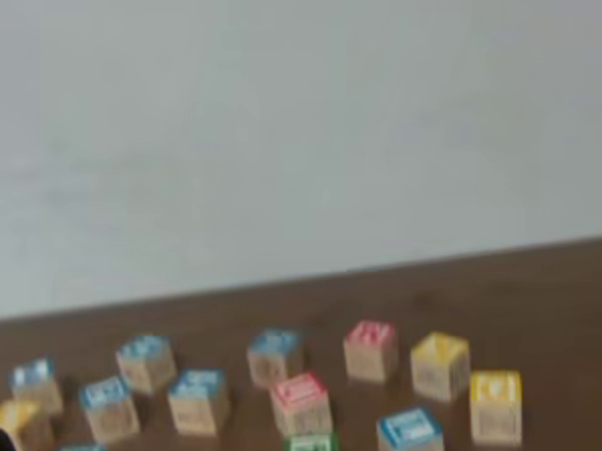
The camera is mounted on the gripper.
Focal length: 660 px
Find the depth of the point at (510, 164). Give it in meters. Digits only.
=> 0.615
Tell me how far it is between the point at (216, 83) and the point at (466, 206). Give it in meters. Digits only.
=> 0.261
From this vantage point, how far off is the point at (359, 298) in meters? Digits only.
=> 0.589
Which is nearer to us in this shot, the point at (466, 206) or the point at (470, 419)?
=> point at (470, 419)
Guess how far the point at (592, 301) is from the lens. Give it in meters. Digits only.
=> 0.525
